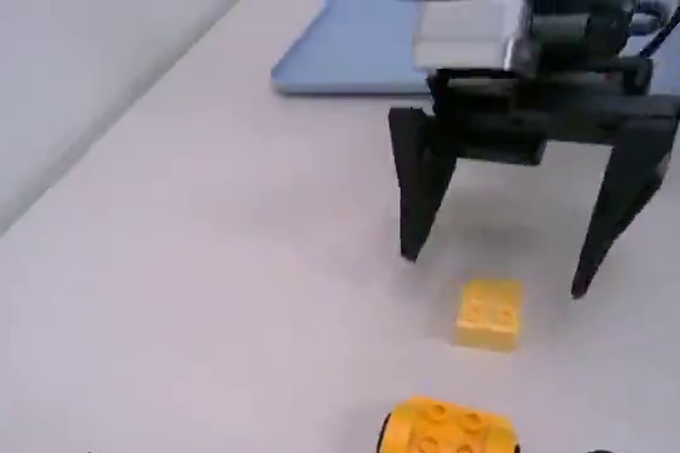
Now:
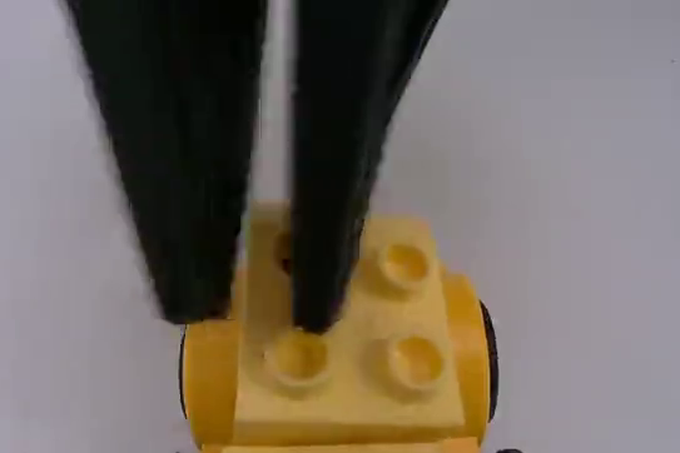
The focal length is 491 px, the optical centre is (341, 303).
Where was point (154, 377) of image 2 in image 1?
[367, 434]
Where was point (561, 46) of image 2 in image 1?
[659, 270]
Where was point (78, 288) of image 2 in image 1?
[336, 378]
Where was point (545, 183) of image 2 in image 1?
[610, 372]
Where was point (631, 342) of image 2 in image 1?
out of view
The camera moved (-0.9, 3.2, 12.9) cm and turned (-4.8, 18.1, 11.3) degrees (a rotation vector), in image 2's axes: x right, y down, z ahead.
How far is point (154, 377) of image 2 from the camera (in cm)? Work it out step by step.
Same point in image 1: (367, 434)
Lens distortion: small
With the camera's turn undone = (367, 434) rotated by (4.8, -18.1, -11.3) degrees = (233, 401)
Shift in x = 233 − 154 = 79 px
Pixels from centre = 233 − 341 = -108 px
Depth = (focal length × move right − pixels from centre × move ahead) ÷ shift = (491 × (-0.9) − (-108) × 12.9) ÷ 79 = (-441.9 − (-1393.2)) ÷ 79 = 951.3 ÷ 79 = 12.0 cm
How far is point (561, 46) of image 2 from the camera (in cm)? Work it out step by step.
Same point in image 1: (659, 270)
Lens distortion: small
With the camera's turn undone = (659, 270) rotated by (4.8, -18.1, -11.3) degrees = (460, 195)
Shift in y = 195 − 46 = 149 px
Pixels from centre = 195 − 303 = -108 px
Depth = (focal length × move down − pixels from centre × move ahead) ÷ shift = (491 × 3.2 − (-108) × 12.9) ÷ 149 = (1571.2 − (-1393.2)) ÷ 149 = 2964.4 ÷ 149 = 19.9 cm
